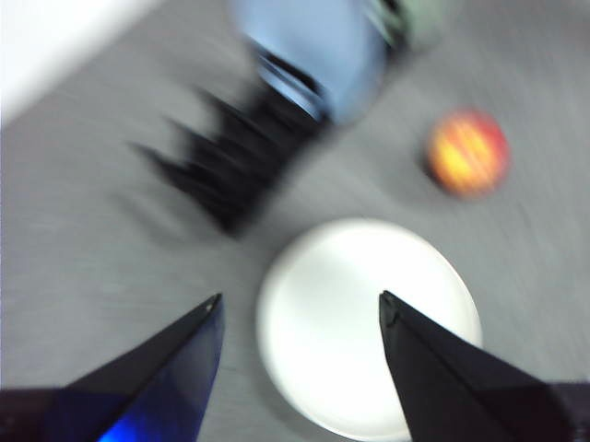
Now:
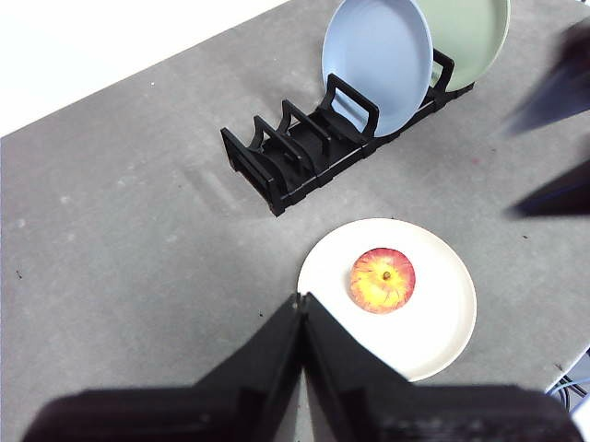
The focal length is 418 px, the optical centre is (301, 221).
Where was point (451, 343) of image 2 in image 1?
hidden
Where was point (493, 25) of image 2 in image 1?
out of view
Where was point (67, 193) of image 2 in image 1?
out of view
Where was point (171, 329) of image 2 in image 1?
hidden
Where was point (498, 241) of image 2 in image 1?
[492, 230]
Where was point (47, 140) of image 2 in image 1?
out of view
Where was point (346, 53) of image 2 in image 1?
[282, 25]
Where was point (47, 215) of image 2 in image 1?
out of view
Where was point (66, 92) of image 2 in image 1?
out of view
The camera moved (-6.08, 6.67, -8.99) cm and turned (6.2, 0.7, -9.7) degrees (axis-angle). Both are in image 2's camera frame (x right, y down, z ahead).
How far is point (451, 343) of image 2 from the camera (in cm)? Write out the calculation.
In image 1: hidden, so can't triangulate
Estimated depth ≈ 45.8 cm
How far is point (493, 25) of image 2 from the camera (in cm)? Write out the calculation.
In image 1: out of view, so can't triangulate
Estimated depth ≈ 58.4 cm
